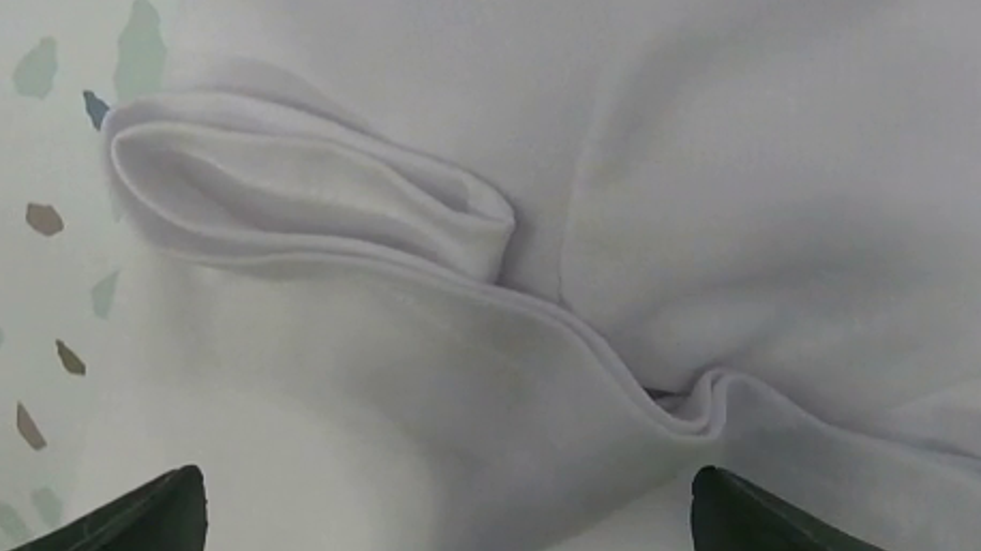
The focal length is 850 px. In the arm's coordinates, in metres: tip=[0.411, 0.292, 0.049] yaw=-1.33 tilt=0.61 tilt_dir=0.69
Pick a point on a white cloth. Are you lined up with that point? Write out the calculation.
White cloth: pixel (525, 140)
Spot straight below the gripper: (484, 433)
Offset right in the image ≈ 0.006 m
Offset up in the image ≈ 0.057 m
Image right, in the arm's axes = (cos(yaw), sin(yaw)) = (cos(-1.33), sin(-1.33)) = (0.238, -0.971)
Image up, in the arm's axes = (-sin(yaw), cos(yaw)) = (0.971, 0.238)
Move = offset right · image right + offset up · image up = 0.006 · (0.238, -0.971) + 0.057 · (0.971, 0.238) = (0.057, 0.008) m
New position = tip + move = (0.411, 0.292) + (0.057, 0.008) = (0.468, 0.300) m
Distance to move = √(0.057² + 0.008²) = 0.058 m
Lined up (within 0.02 m)? 0.058 ≥ 0.02, so no
